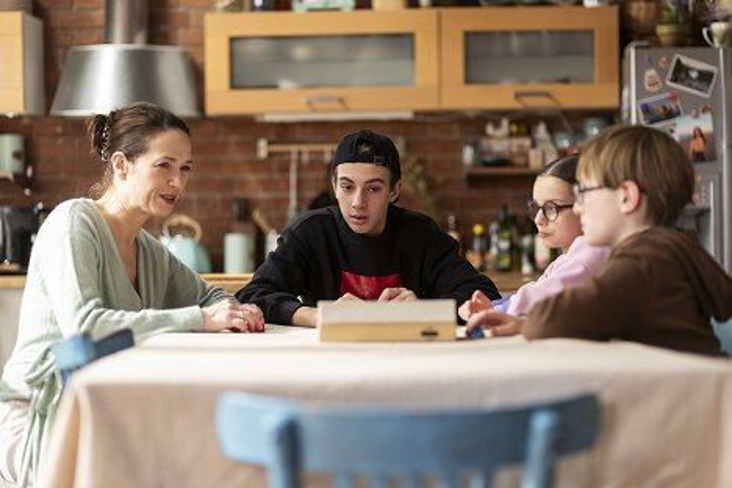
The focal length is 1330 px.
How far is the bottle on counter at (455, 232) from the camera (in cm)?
604.3
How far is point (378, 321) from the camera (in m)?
2.229
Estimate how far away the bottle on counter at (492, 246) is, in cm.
594.9
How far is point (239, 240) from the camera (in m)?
5.945
